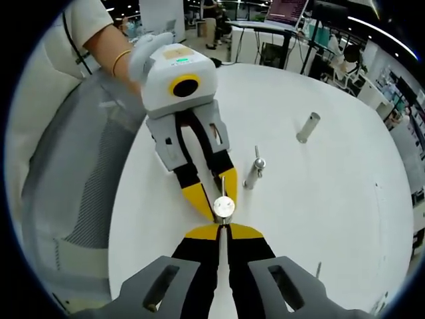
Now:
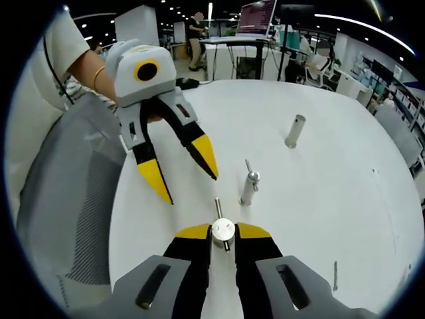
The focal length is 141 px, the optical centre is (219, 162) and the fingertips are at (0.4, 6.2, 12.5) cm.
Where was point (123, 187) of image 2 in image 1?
[134, 160]
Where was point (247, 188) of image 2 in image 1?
[252, 173]
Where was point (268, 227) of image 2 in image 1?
[262, 221]
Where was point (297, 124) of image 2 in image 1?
[311, 122]
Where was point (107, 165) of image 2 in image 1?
[120, 133]
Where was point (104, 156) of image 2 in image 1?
[118, 124]
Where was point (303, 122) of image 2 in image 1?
[317, 121]
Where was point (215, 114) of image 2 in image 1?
[234, 97]
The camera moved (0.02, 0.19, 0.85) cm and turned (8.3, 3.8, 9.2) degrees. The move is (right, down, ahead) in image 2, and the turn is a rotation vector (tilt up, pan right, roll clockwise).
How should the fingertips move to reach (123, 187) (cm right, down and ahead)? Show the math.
Match in image 1: (134, 160)
Lens distortion: too large to triangulate
Depth ≈ 19.8 cm
Right of the camera ≈ -16.4 cm
Down from the camera ≈ 4.3 cm
Offset = (right, down, depth) - fingertips = (-16.4, 4.3, 19.8) - (0.4, 6.2, 12.5) = (-16.8, -1.9, 7.3) cm
Would closing now pinch that exact spot? no
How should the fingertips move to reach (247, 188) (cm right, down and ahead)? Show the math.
Match in image 1: (252, 173)
Lens distortion: small
Corrected for the turn = (252, 173) rotated by (-8.3, -3.8, -9.2) degrees = (246, 189)
Shift in x = 246 - 247 = -1 px, too small to triangulate
Depth ≈ 14.8 cm
Right of the camera = (x - centre x) * depth / focal length = (247 - 219) * 14.8 / 141 = 2.9 cm
Down from the camera = (y - centre y) * depth / focal length = (188 - 162) * 14.8 / 141 = 2.7 cm
Offset = (right, down, depth) - fingertips = (2.9, 2.7, 14.8) - (0.4, 6.2, 12.5) = (2.5, -3.5, 2.3) cm
Would closing now pinch that exact spot? no
